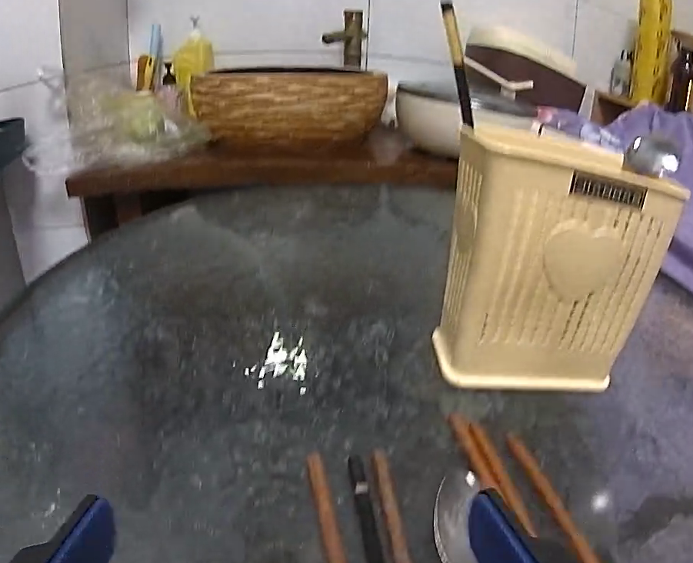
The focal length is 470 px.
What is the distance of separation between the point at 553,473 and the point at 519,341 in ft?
0.278

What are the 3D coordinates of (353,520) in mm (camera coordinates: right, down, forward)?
(5, 113, 205)

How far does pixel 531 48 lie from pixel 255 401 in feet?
3.384

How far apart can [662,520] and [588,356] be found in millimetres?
123

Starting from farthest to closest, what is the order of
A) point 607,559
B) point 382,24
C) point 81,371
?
point 382,24, point 81,371, point 607,559

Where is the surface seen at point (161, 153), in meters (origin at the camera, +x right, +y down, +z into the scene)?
(-0.318, -0.238, 0.776)

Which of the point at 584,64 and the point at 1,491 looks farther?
the point at 584,64

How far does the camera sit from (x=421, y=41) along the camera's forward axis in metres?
1.111

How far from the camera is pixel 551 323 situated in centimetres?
27.9

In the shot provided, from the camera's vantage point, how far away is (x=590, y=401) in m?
0.298

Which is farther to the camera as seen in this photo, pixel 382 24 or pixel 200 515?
pixel 382 24

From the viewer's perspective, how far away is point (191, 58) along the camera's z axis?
98.1 centimetres

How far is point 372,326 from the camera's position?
0.354 m

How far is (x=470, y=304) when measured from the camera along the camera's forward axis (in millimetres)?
276

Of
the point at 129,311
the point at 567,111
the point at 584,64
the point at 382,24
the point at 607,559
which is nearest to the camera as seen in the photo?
the point at 607,559

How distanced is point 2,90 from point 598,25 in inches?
58.60

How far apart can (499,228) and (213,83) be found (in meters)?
0.673

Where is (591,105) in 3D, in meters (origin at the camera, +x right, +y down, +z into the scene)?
(0.743, -0.558, 1.229)

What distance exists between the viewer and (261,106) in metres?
0.748

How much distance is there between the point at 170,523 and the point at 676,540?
0.284 meters

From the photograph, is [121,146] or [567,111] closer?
[121,146]

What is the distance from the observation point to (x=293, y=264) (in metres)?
0.437

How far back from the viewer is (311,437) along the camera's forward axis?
0.826 feet
